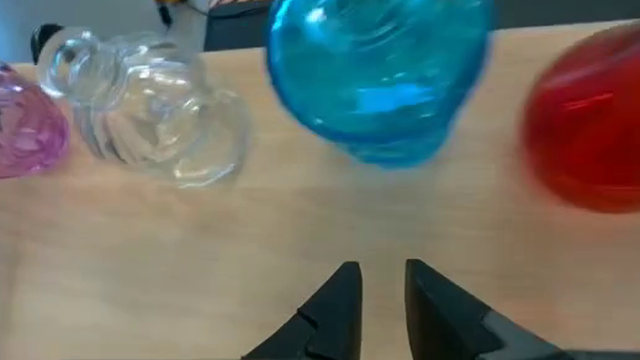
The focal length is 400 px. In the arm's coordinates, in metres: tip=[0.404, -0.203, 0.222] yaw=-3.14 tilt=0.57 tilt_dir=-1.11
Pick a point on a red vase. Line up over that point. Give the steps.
Red vase: at (625, 117)
Where the gripper would land: (413, 272)
Error right in the picture: about 0.071 m
Error up in the picture: about 0.048 m
Picture right, in the arm's axes = (cos(yaw), sin(yaw)) = (cos(-3.14), sin(-3.14)) = (-1.000, -0.002)
Picture up, in the arm's axes = (-sin(yaw), cos(yaw)) = (0.002, -1.000)
Move = error right * picture right + error up * picture up = 0.071 * (-1.000, -0.002) + 0.048 * (0.002, -1.000) = (-0.071, -0.048) m
Target = tip + move = (0.404, -0.203) + (-0.071, -0.048) = (0.333, -0.251) m
Distance to move = sqrt((-0.071)^2 + (-0.048)^2) = 0.086 m
Lined up before the move (within 0.02 m)? 0.086 >= 0.02, so no
